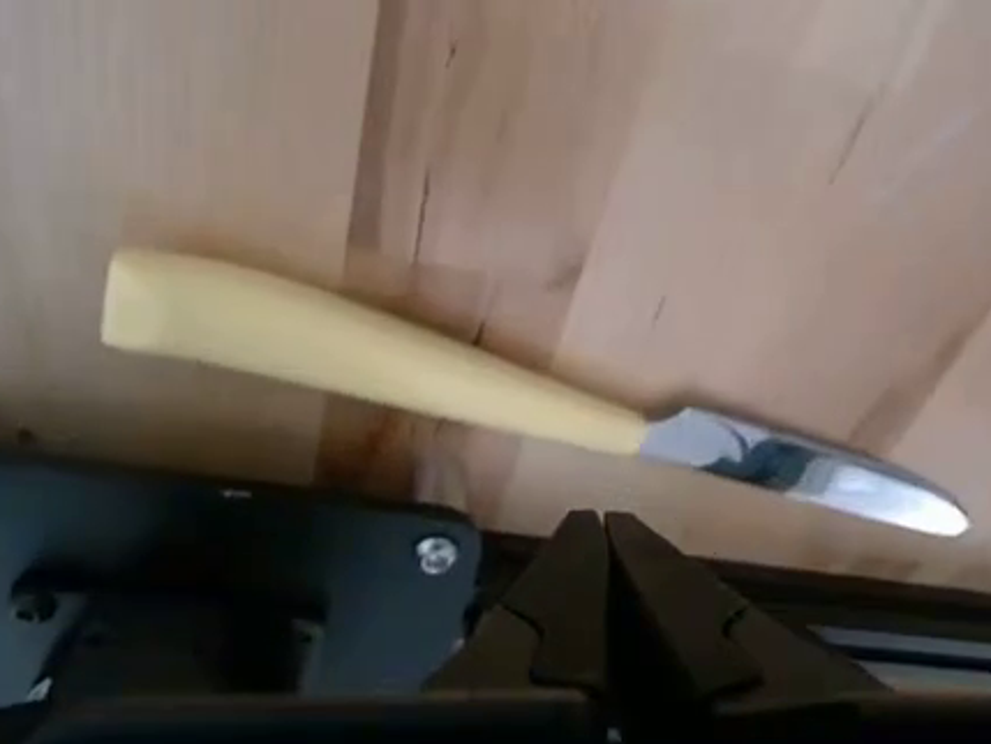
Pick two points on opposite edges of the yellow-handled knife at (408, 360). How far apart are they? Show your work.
Physical size ~ 19.1 cm
Endpoints: (105, 290), (925, 479)
Apparent size = sqrt((925 - 105)**2 + (479 - 290)**2) = 841 px
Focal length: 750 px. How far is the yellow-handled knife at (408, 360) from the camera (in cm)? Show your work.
Distance = focal length * physical size / apparent size = 750 * 19.1 / 841 = 17.0 cm
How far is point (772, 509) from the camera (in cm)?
19.5
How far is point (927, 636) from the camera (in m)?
0.21
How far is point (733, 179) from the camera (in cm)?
14.1
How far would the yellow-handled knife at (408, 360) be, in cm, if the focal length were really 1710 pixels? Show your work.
Distance = focal length * physical size / apparent size = 1710 * 19.1 / 841 = 38.8 cm
